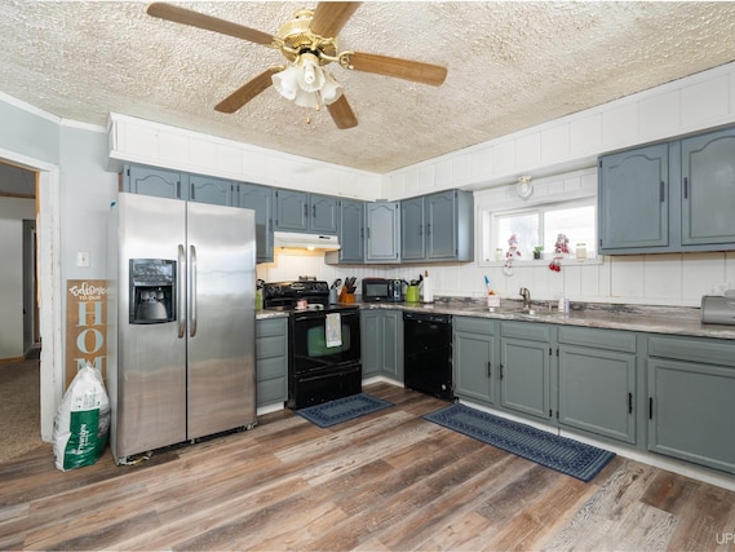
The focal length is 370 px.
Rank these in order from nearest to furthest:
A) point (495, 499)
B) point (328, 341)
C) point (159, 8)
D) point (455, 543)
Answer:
point (159, 8)
point (455, 543)
point (495, 499)
point (328, 341)

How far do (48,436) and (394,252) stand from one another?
347cm

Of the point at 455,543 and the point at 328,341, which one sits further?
the point at 328,341

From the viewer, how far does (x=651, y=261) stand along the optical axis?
2.74 meters

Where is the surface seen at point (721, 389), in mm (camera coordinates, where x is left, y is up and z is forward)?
(-1962, -629, 2002)

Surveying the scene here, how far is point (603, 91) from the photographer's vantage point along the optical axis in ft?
8.19

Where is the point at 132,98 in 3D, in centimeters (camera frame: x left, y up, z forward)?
(164, 124, 264)

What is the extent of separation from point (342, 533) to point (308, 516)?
0.23m

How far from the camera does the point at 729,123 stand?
7.05ft

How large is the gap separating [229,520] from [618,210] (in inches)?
124

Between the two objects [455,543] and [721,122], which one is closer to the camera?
[455,543]

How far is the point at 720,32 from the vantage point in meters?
1.89

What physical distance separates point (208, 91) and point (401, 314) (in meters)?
2.60

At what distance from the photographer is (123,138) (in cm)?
288

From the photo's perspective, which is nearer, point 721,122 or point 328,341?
point 721,122

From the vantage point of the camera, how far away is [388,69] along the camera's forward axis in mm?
1678

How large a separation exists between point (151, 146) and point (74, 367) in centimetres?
187

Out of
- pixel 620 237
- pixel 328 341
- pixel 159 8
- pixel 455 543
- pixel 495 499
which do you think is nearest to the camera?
pixel 159 8

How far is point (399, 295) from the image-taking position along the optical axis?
4596 millimetres

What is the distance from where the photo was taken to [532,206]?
3.58 meters

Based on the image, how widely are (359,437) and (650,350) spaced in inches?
80.0

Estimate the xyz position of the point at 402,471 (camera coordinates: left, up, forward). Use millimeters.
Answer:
(-221, -1219, 2315)

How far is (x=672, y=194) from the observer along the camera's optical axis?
7.88 ft
